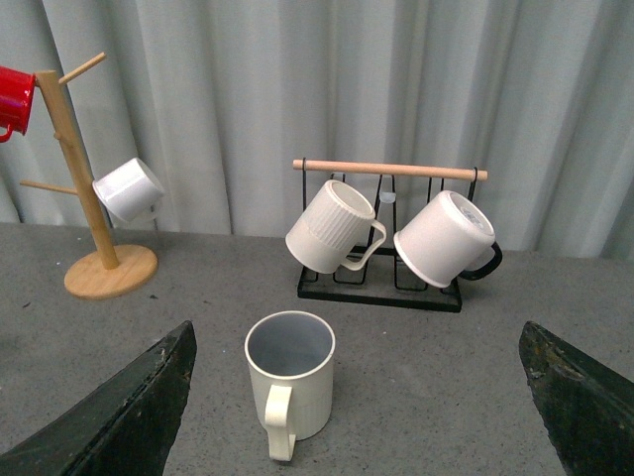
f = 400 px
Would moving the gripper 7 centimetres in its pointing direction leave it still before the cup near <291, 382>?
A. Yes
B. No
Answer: A
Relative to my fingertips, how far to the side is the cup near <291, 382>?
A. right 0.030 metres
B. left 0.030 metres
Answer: B
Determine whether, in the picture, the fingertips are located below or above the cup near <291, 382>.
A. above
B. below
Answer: A
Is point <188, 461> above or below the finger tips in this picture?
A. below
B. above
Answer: A
